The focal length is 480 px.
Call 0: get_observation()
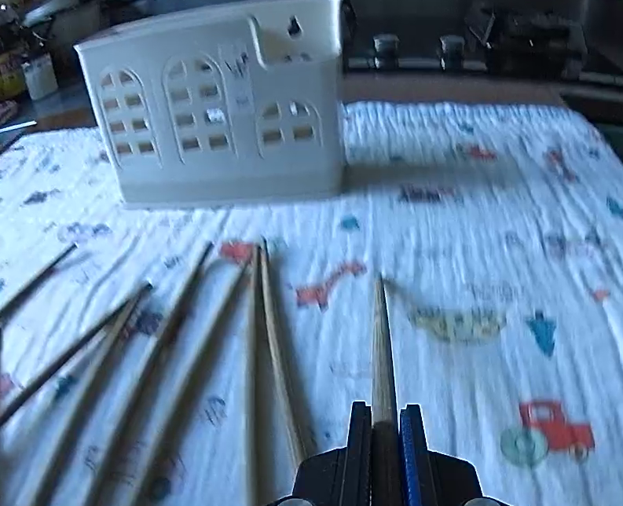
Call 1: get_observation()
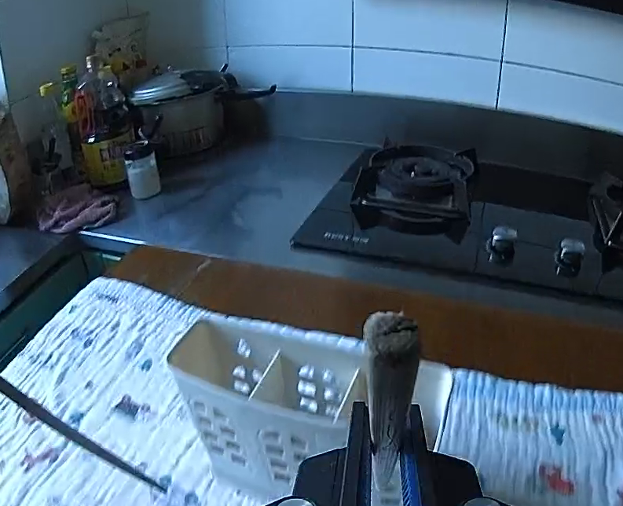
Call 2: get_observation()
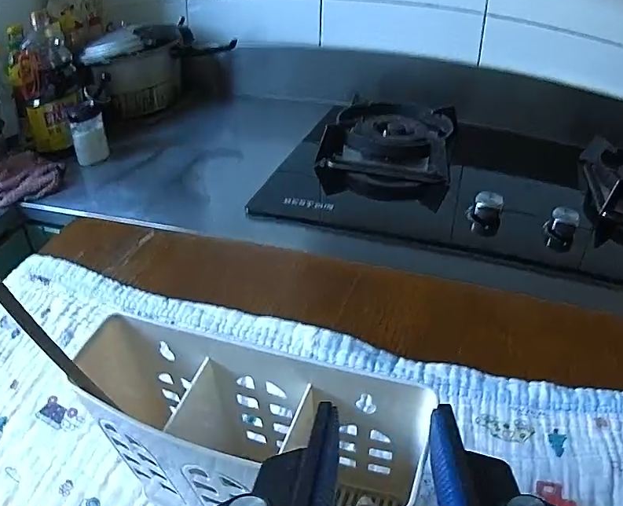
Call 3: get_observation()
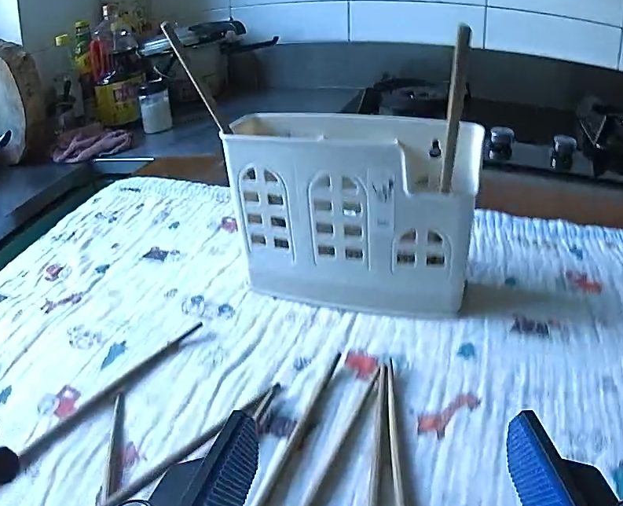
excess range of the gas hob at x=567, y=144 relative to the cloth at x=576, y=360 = 37.9 centimetres.
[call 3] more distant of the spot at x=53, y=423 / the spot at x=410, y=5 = The spot at x=410, y=5.
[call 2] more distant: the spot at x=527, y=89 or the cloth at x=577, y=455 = The spot at x=527, y=89.
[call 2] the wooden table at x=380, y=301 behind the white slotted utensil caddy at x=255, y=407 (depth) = 21.2 centimetres.
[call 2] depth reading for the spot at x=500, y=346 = 43.0 centimetres.
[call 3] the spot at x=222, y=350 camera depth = 36.2 centimetres.
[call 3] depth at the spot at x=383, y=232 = 34.8 centimetres.
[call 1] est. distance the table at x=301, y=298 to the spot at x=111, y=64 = 90.0 centimetres.
